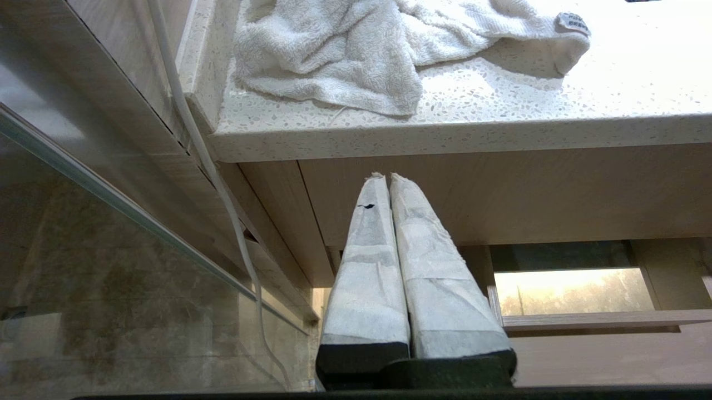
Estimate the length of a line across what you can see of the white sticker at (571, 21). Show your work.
Physical span: about 2.2 cm
Edge pixels: (557, 16), (587, 27)
Span in the image = sqrt((587 - 557)^2 + (27 - 16)^2) = 32 px
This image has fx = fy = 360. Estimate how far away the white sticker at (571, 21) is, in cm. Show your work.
Distance = focal length * physical span / span in the image = 360 * 2.2 / 32 = 24.8 cm
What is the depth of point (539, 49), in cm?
27.5
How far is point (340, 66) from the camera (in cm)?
26.0
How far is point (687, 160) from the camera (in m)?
0.365
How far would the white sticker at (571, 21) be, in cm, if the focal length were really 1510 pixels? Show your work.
Distance = focal length * physical span / span in the image = 1510 * 2.2 / 32 = 103.8 cm
